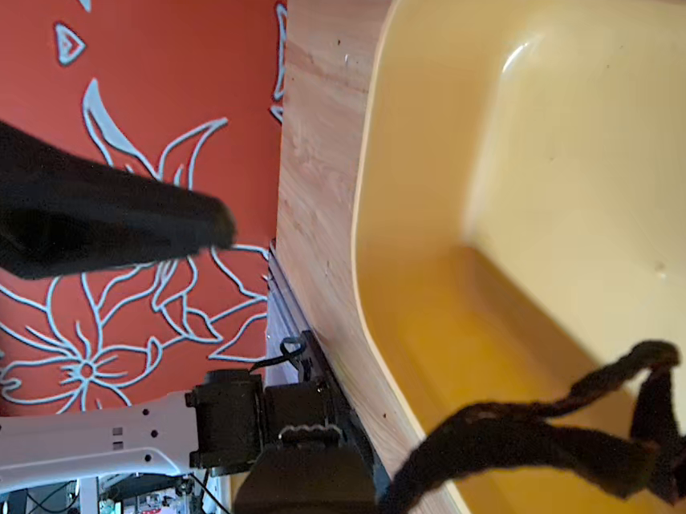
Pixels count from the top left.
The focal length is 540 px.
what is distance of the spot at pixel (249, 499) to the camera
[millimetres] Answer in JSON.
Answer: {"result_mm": 87}
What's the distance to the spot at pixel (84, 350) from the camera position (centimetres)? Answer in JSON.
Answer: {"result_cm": 77.6}
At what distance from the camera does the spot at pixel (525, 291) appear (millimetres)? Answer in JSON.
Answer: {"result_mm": 257}
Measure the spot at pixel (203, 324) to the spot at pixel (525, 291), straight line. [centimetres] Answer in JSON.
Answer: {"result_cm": 64.8}
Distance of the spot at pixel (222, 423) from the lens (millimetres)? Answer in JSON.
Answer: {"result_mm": 470}
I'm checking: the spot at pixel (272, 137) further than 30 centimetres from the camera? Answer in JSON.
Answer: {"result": true}
